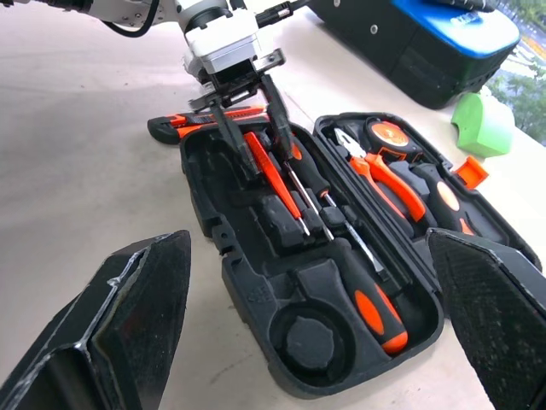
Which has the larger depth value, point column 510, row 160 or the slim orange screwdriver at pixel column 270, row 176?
point column 510, row 160

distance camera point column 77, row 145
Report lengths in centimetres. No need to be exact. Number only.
30

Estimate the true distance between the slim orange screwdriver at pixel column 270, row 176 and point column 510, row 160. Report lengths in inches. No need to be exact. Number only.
15

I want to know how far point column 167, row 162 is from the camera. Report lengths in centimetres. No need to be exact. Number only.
31

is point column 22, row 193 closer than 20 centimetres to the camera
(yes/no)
no

